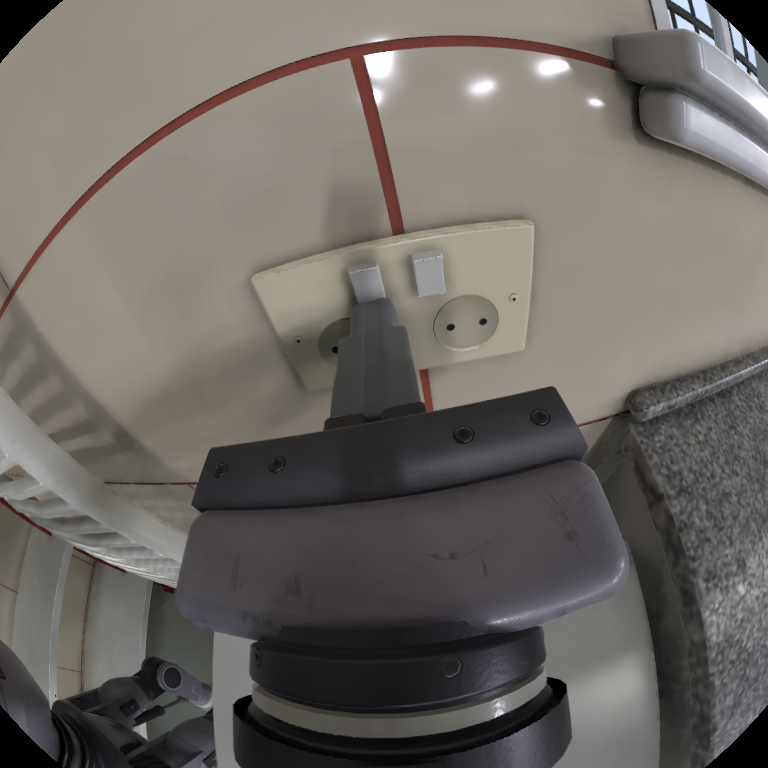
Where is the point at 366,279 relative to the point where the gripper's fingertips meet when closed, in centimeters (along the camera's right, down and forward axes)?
(-0.5, -1.8, -1.6)

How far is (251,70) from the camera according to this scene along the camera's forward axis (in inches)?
2.66

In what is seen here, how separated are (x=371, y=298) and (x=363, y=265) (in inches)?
0.67

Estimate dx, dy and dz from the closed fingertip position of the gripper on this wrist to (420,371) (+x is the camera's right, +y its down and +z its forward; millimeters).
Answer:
(28, 22, 52)

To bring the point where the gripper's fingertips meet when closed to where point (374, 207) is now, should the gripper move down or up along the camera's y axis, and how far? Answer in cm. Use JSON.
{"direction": "up", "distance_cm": 5.1}

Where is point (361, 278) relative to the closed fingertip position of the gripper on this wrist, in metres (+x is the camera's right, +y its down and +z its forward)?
(-0.007, -0.018, -0.017)

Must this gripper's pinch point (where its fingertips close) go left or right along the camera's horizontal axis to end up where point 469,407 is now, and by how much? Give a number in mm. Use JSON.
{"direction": "right", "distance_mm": 23}

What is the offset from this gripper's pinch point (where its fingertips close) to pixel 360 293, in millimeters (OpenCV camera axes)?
(-8, -13, -10)

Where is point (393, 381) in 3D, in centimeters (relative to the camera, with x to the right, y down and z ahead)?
(0.3, -0.1, 9.3)

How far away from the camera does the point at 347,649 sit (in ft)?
0.103

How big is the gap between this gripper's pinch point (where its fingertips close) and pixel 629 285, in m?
0.175

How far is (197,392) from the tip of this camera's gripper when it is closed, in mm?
154

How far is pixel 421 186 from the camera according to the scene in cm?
11.6

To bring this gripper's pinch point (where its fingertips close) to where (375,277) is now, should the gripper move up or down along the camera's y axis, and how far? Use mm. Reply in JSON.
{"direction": "up", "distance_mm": 19}

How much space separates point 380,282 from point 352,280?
13 millimetres

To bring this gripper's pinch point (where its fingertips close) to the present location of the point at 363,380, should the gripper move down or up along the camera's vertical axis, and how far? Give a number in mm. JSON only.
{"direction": "down", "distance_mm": 29}

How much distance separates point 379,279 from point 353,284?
0.041 ft

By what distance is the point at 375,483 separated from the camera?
5.8 centimetres

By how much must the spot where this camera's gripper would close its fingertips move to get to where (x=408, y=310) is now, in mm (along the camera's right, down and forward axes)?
(16, -8, 5)

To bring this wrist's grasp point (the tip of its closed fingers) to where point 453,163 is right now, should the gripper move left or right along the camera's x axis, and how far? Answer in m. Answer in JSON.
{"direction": "right", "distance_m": 0.034}
